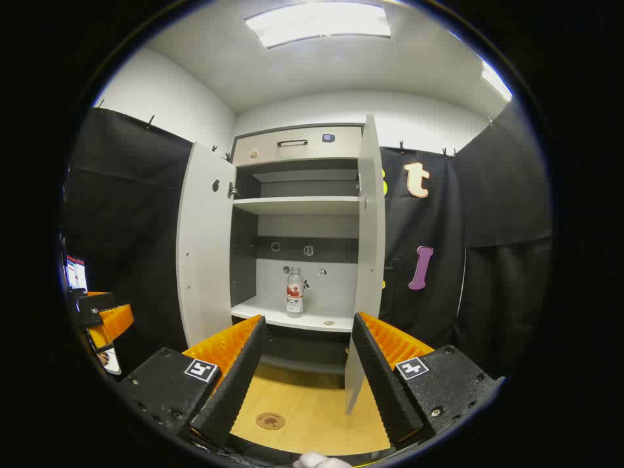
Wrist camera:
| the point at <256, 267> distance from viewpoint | 95.8 cm. |
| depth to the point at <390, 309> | 107.5 cm. |
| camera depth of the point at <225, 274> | 68.5 cm. |
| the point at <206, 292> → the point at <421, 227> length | 119.9 cm. |
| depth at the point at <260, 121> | 148.1 cm. |
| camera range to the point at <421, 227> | 108.8 cm. |
